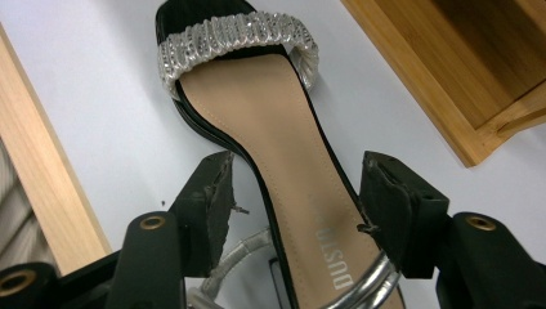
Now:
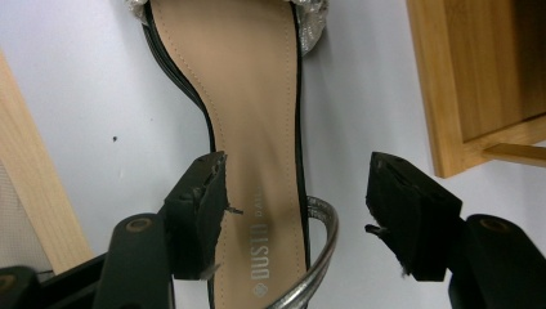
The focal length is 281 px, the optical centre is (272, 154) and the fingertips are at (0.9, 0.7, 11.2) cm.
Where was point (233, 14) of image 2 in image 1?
[245, 76]
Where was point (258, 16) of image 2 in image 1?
[264, 73]
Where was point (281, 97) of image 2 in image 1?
[303, 123]
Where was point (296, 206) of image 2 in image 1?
[353, 206]
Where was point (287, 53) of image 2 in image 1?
[295, 92]
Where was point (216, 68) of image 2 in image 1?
[242, 116]
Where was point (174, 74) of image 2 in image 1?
[208, 130]
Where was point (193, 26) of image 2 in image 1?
[216, 91]
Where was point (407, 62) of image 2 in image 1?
[393, 81]
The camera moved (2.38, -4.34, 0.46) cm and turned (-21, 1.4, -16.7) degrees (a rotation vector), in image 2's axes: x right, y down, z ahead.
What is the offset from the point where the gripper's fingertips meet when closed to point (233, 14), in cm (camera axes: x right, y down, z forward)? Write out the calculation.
In image 1: (245, 76)
Lens distortion: small
With the camera's turn undone = (245, 76) rotated by (21, -1.4, 16.7) degrees = (277, -60)
Parallax in y = -60 - 14 = -74 px
Pixels from centre = -60 - 154 = -214 px
Depth = (focal length * move down - pixels from centre * move ahead) / parallax = (281 * (-4.34) - (-214) * 0.46) / (-74) = (-1219.54 - (-98.44)) / (-74) = -1121.1 / (-74) = 15.1 cm
Right of the camera = (x - centre x) * depth / focal length = (233 - 272) * 15.1 / 281 = -2.1 cm
Down from the camera = (y - centre y) * depth / focal length = (14 - 154) * 15.1 / 281 = -7.5 cm
Offset = (right, down, depth) - fingertips = (-2.1, -7.5, 15.1) - (0.9, 0.7, 11.2) = (-3.0, -8.2, 3.9) cm
Between the fingers? no
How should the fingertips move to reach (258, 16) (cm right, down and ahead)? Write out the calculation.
In image 1: (264, 73)
Lens distortion: small
With the camera's turn undone = (264, 73) rotated by (21, -1.4, 16.7) degrees = (300, -56)
Parallax in y = -56 - 16 = -72 px
Pixels from centre = -56 - 154 = -210 px
Depth = (focal length * move down - pixels from centre * move ahead) / parallax = (281 * (-4.34) - (-210) * 0.46) / (-72) = (-1219.54 - (-96.6)) / (-72) = -1122.94 / (-72) = 15.6 cm
Right of the camera = (x - centre x) * depth / focal length = (258 - 272) * 15.6 / 281 = -0.8 cm
Down from the camera = (y - centre y) * depth / focal length = (16 - 154) * 15.6 / 281 = -7.7 cm
Offset = (right, down, depth) - fingertips = (-0.8, -7.7, 15.6) - (0.9, 0.7, 11.2) = (-1.7, -8.4, 4.4) cm
Between the fingers? no
